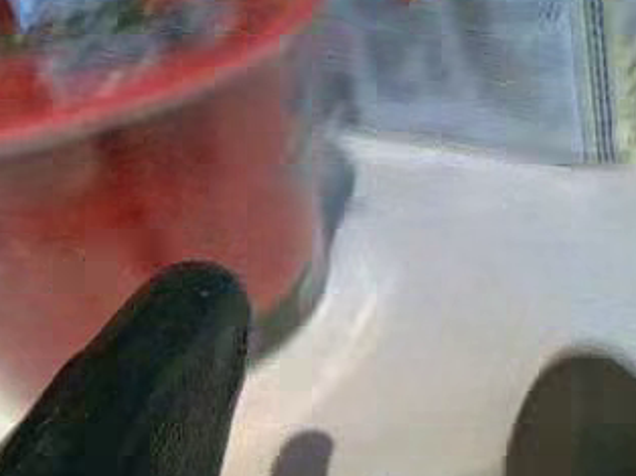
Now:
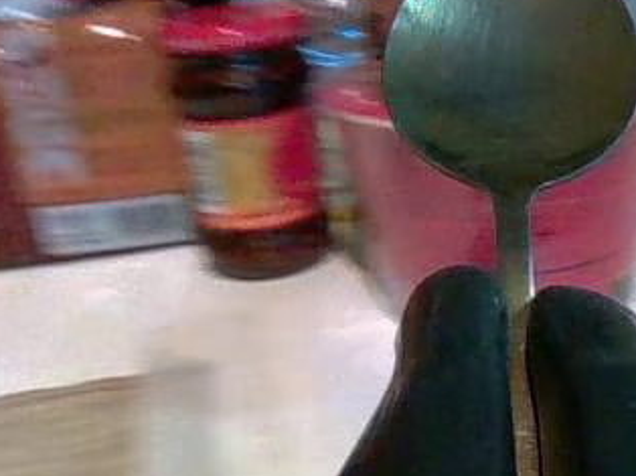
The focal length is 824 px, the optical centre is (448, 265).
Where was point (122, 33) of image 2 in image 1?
out of view
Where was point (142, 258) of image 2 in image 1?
out of view
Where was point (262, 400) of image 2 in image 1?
out of view
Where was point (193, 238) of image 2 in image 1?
out of view
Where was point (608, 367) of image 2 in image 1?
on the gripper
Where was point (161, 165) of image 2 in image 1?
out of view
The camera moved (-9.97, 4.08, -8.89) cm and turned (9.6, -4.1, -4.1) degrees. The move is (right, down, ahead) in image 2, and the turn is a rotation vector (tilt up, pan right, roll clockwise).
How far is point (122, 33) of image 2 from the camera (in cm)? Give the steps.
Match in image 1: out of view, so can't triangulate
Depth ≈ 33.9 cm
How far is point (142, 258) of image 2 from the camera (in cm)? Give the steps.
Match in image 1: out of view, so can't triangulate
Depth ≈ 38.2 cm
